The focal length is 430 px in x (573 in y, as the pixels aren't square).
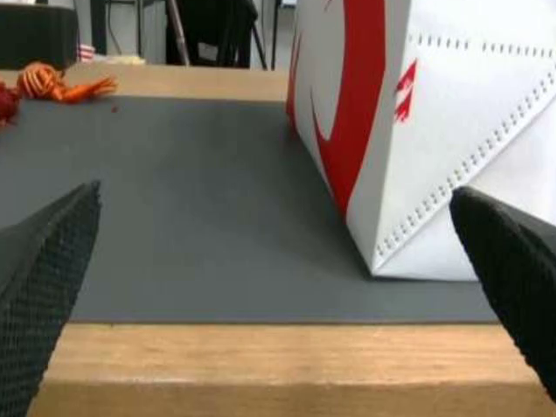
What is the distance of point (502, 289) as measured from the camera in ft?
0.35

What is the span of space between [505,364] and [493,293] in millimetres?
92

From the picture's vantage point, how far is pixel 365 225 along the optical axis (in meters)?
0.24

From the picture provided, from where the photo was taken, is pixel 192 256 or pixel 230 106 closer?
pixel 192 256

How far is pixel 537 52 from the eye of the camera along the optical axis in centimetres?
21.0

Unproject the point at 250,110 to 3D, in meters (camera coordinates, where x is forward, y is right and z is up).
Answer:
(0.524, -0.034, 0.091)

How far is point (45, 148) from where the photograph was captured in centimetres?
36.5

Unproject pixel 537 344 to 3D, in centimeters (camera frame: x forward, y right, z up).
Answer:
(9.7, 5.5, -2.2)

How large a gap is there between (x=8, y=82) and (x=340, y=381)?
2.075 feet

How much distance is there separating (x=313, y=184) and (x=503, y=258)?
0.23m

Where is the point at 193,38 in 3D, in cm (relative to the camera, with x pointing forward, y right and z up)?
(277.4, -56.5, 85.3)

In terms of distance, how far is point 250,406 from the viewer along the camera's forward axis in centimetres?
17.0

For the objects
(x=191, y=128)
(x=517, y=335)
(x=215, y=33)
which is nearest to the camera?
(x=517, y=335)

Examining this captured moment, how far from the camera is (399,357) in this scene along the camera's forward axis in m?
0.19

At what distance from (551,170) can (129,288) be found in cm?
21.8

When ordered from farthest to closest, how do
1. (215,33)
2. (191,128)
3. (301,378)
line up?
(215,33) → (191,128) → (301,378)

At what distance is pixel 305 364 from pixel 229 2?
7.328 ft

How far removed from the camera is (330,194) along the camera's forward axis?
32.2 cm

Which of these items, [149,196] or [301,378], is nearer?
[301,378]

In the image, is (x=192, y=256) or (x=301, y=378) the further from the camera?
(x=192, y=256)

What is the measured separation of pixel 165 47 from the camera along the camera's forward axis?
271.7 centimetres

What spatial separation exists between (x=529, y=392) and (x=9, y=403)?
0.18 meters

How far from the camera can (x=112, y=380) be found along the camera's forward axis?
0.533 feet
